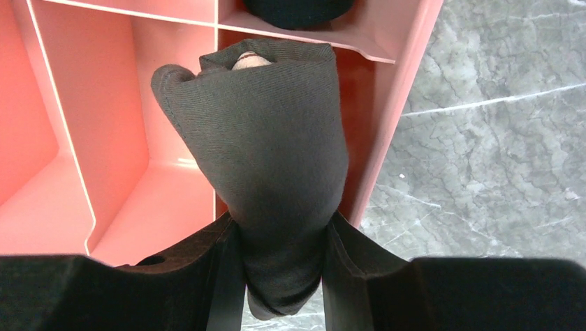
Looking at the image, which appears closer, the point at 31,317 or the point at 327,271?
the point at 31,317

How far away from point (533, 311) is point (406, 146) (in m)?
0.185

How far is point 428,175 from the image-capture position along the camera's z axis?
218 mm

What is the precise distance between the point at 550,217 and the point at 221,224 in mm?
272

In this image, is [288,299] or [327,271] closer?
[327,271]

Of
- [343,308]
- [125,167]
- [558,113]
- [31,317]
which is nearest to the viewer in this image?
[31,317]

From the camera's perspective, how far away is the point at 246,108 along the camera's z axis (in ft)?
0.258

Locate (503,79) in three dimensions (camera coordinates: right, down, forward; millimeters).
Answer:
(126, -51, 178)

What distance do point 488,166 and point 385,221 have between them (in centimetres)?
8.5

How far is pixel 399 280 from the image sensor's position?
0.130ft

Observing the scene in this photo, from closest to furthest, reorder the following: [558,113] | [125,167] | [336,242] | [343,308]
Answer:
1. [343,308]
2. [336,242]
3. [125,167]
4. [558,113]

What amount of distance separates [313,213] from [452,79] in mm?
134

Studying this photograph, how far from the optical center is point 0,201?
158 millimetres

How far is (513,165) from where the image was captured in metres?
0.212

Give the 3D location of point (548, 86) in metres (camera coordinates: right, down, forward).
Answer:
(0.155, -0.048, 0.179)

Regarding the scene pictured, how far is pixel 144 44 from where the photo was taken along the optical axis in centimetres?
16.4

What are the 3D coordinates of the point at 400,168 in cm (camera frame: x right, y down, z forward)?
(7.7, 0.2, 21.5)

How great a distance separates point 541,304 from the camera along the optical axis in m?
0.030

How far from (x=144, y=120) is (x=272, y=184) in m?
0.125

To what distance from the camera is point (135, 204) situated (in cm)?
17.2

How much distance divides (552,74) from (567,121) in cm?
3.9

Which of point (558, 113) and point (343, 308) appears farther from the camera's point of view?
point (558, 113)

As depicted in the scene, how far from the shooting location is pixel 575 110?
0.188 metres
